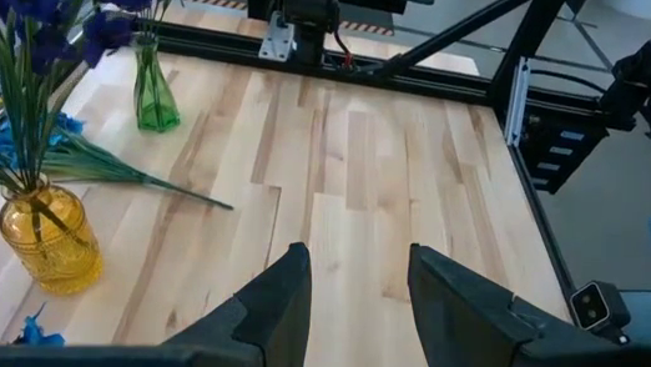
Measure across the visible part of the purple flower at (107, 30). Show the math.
Actual size ~ 3.3 cm
Edge pixels: (83, 47), (128, 17)
Apparent size = sqrt((128 - 83)**2 + (47 - 17)**2) = 54 px
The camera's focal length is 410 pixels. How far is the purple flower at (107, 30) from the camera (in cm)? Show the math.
Depth = focal length * actual size / apparent size = 410 * 3.3 / 54 = 25.1 cm
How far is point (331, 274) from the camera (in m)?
0.46
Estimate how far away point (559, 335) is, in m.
0.06
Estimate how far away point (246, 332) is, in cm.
6.2
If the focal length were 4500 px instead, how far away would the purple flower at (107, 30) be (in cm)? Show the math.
Depth = focal length * actual size / apparent size = 4500 * 3.3 / 54 = 275.0 cm
